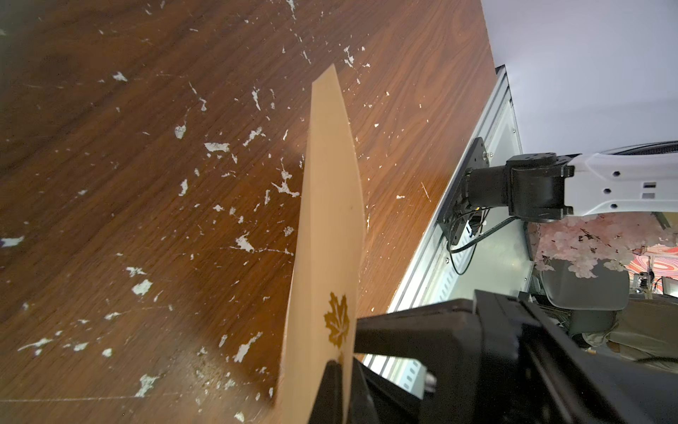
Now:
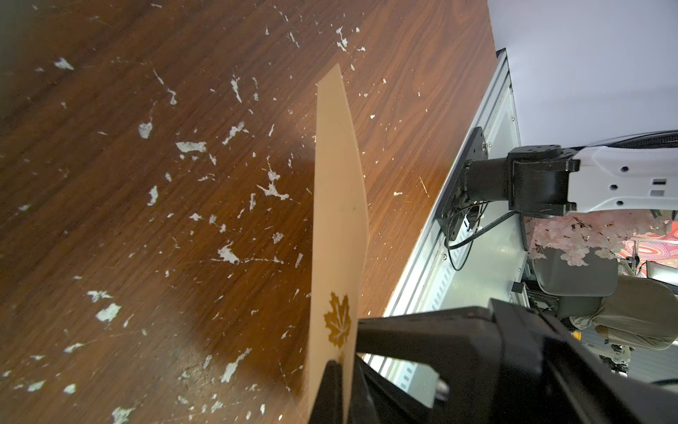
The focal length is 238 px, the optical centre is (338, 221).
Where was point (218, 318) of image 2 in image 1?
[234, 301]
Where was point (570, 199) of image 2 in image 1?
[567, 203]
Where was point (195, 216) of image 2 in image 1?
[217, 207]
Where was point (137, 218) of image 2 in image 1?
[170, 206]
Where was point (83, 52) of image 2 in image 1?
[135, 67]
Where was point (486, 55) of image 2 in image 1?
[485, 71]
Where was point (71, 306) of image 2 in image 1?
[113, 279]
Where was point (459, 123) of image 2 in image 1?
[459, 134]
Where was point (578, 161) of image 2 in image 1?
[573, 167]
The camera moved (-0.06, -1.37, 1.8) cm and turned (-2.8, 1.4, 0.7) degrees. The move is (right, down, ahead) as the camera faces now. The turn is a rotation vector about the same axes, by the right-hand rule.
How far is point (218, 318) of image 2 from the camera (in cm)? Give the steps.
In image 1: (234, 301)
Lens distortion: small
Corrected for the turn = (234, 301) rotated by (2.8, -1.4, -0.7) degrees = (230, 290)
Parallax in y = 290 - 318 = -28 px
Pixels from centre = 290 - 221 = 69 px
Depth = (focal length * move down - pixels from centre * move ahead) / parallax = (238 * (-1.37) - 69 * 1.8) / (-28) = (-326.06 - 124.2) / (-28) = -450.26 / (-28) = 16.1 cm
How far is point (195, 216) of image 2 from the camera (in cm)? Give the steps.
In image 1: (217, 207)
Lens distortion: small
Corrected for the turn = (217, 207) rotated by (2.8, -1.4, -0.7) degrees = (209, 197)
Parallax in y = 197 - 216 = -19 px
Pixels from centre = 197 - 221 = -24 px
Depth = (focal length * move down - pixels from centre * move ahead) / parallax = (238 * (-1.37) - (-24) * 1.8) / (-19) = (-326.06 - (-43.2)) / (-19) = -282.86 / (-19) = 14.9 cm
